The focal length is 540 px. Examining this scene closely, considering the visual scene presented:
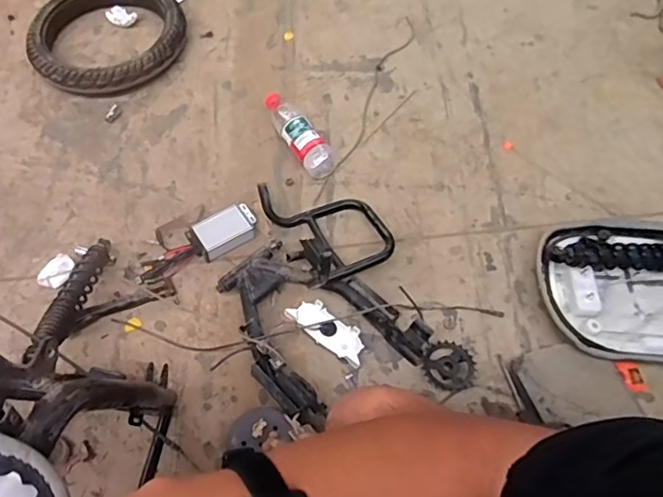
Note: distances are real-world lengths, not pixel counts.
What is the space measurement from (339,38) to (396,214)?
50.6 cm

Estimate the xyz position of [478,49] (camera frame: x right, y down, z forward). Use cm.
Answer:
(33.0, -45.9, 133.0)

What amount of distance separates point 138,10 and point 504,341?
113.1cm

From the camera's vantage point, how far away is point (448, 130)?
1194 millimetres

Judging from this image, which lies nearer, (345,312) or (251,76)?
(345,312)

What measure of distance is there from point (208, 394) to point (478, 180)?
26.73 inches

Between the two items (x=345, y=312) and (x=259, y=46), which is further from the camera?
(x=259, y=46)

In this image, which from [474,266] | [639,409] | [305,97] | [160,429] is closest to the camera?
[160,429]

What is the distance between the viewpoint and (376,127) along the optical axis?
1198 mm

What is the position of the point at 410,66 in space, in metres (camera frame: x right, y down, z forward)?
(0.171, -0.413, 1.285)

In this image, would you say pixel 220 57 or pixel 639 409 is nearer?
pixel 639 409

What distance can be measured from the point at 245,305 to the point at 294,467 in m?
0.637

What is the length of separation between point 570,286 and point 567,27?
70.3 cm

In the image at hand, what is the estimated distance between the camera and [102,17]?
50.42 inches

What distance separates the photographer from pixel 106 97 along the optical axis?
1156 millimetres

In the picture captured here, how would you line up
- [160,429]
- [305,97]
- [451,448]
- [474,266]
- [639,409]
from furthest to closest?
[305,97], [474,266], [639,409], [160,429], [451,448]

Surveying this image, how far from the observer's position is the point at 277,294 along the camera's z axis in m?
0.957

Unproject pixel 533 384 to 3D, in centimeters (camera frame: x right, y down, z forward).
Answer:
(31.5, 21.8, 89.7)

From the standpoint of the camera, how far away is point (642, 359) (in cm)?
92.1

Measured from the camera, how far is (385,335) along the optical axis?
0.931 m

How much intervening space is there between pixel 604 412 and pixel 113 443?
0.763 meters

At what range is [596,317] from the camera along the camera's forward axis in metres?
0.954

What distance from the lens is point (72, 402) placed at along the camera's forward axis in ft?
1.433
